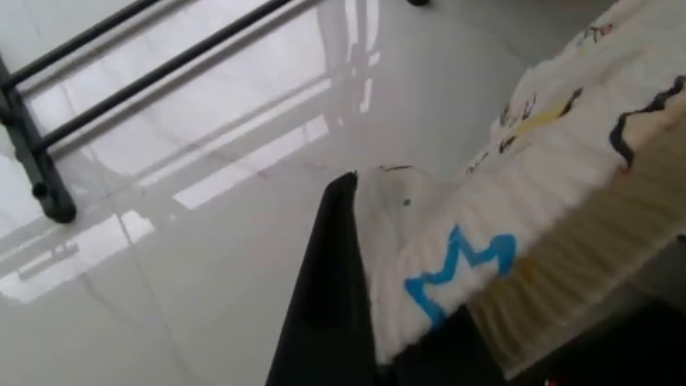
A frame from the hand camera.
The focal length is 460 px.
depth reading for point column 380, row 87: 0.783 m.
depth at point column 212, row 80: 0.788 m.
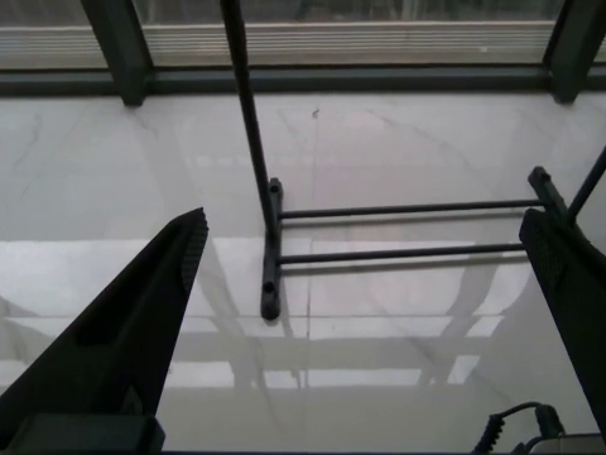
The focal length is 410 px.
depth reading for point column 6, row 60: 1.485 m.
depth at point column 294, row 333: 0.832 m.
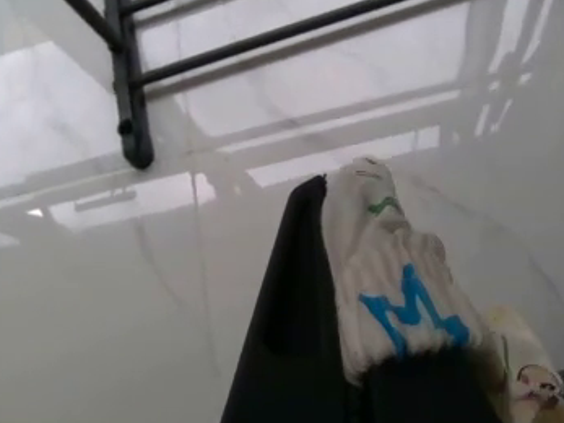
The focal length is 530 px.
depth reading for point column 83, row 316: 0.764 m.
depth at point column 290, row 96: 0.790 m.
